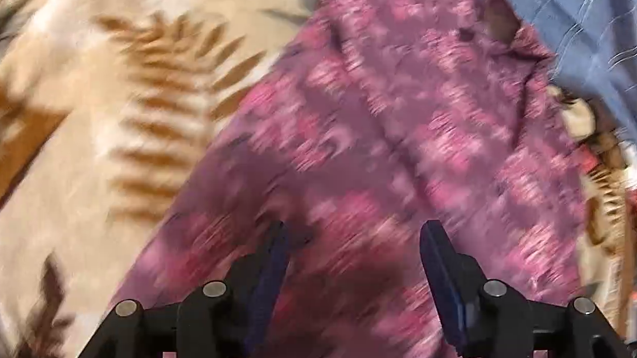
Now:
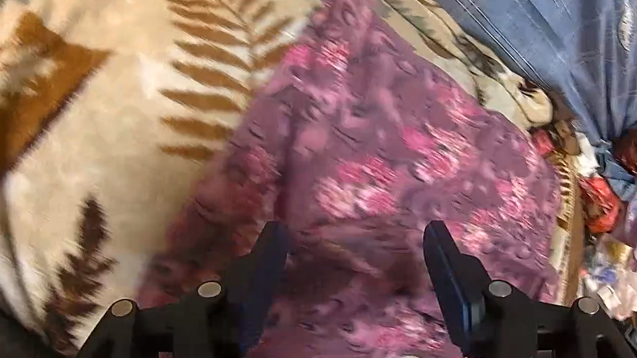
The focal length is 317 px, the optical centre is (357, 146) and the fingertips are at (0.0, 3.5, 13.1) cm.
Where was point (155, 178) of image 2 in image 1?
[103, 241]
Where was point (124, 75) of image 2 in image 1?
[79, 136]
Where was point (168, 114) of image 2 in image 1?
[116, 174]
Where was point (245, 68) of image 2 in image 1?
[200, 118]
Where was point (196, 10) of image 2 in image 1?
[153, 59]
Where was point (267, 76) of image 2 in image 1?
[224, 123]
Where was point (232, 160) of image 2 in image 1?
[181, 220]
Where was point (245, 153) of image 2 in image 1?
[195, 212]
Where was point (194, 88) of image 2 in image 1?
[144, 145]
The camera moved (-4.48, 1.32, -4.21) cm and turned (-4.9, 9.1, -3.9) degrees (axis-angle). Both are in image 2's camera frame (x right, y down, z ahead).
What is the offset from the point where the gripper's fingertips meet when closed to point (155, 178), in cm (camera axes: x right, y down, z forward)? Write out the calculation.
Match in image 1: (103, 241)
Lens distortion: too large to triangulate
Depth by eye ≈ 14.5 cm
Right of the camera ≈ -10.9 cm
Down from the camera ≈ 1.7 cm
From the fingertips = (right, down, depth) − fingertips = (-10.9, 1.7, 14.5) − (0.0, 3.5, 13.1) = (-10.9, -1.8, 1.4) cm
If I closed now, would that point be between the fingertips? no
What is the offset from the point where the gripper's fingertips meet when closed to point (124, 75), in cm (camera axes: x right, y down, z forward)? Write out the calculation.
Match in image 1: (79, 136)
Lens distortion: too large to triangulate
Depth by eye ≈ 14.4 cm
Right of the camera ≈ -13.5 cm
Down from the camera ≈ -4.1 cm
From the fingertips = (right, down, depth) − fingertips = (-13.5, -4.1, 14.4) − (0.0, 3.5, 13.1) = (-13.5, -7.6, 1.3) cm
If I closed now, would that point be between the fingertips? no
